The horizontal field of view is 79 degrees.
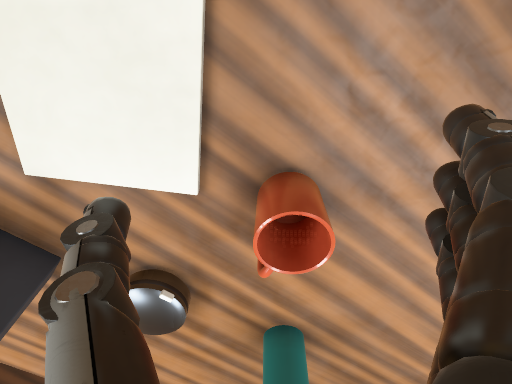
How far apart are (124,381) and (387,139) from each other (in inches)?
13.06

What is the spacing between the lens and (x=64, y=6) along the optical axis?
267 mm

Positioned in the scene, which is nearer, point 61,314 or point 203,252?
point 61,314

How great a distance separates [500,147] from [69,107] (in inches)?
13.82

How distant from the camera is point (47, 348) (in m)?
0.08

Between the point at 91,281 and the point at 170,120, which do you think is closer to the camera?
the point at 91,281

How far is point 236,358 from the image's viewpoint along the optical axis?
55.6 cm

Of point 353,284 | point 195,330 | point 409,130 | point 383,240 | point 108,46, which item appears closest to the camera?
point 108,46

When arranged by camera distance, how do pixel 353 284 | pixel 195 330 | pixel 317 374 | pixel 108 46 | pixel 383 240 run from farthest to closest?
pixel 317 374 > pixel 195 330 > pixel 353 284 > pixel 383 240 > pixel 108 46

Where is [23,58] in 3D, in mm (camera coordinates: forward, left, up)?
(290, 218, 125)

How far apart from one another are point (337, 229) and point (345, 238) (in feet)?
0.06

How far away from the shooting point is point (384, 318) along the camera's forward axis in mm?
487

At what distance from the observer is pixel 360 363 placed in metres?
0.55

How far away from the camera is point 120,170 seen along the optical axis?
1.146 ft

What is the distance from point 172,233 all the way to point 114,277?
1.076 feet

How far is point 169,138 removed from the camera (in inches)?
12.89

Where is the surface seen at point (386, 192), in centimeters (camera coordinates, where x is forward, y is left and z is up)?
(36.8, -15.5, -0.1)

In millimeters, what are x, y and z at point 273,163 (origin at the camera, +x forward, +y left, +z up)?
(352, -20, 32)

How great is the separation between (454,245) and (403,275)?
1.265 feet

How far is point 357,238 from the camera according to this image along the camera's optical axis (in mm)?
405

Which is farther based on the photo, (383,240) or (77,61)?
(383,240)

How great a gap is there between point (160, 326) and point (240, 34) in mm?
391

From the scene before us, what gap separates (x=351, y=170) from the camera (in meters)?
0.35
